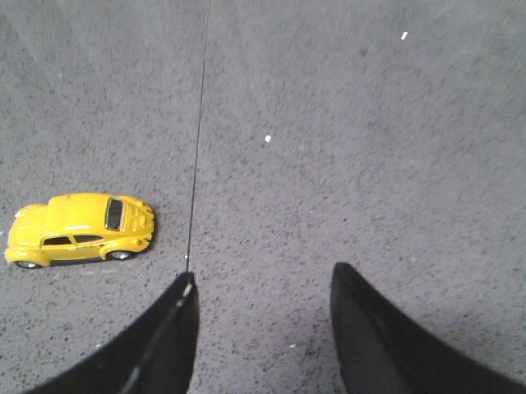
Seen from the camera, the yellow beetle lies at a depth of twenty-eight centimetres.
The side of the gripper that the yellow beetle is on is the left.
